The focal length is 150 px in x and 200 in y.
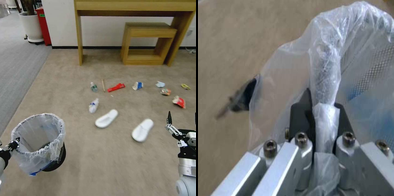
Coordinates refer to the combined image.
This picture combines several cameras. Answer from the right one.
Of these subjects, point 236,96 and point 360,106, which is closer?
point 360,106

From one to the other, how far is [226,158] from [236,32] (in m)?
0.30

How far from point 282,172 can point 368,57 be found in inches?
6.16

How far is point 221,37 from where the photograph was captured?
1.561ft

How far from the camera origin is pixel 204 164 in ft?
1.19

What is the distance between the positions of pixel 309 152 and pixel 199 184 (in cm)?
36.2

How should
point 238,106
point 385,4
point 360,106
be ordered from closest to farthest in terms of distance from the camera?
1. point 360,106
2. point 238,106
3. point 385,4

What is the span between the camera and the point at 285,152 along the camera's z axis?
0.272 ft

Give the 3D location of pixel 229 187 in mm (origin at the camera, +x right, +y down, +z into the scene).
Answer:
(-30, 30, 68)

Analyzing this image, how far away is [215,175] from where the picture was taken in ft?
1.19

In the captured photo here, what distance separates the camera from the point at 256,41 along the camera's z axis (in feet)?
1.73

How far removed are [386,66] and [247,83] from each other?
0.39 meters

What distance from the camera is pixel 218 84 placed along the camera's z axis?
0.43 m

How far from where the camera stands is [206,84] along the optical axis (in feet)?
1.37

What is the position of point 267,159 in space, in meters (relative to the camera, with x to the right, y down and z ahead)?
(-0.017, 0.027, 0.090)

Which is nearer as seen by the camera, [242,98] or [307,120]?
[307,120]

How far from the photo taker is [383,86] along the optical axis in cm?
19.7
